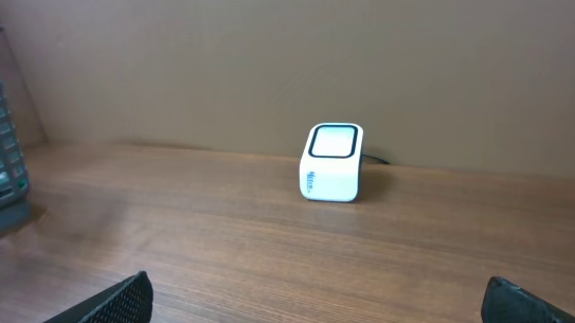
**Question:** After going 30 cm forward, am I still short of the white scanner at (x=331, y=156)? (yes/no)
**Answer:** Yes

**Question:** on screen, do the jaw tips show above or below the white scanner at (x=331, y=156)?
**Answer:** Below

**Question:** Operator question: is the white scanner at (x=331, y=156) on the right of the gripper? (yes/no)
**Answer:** Yes

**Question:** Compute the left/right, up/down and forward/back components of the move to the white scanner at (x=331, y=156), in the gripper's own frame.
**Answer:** 1.9 cm to the right, then 13.1 cm down, then 41.3 cm forward

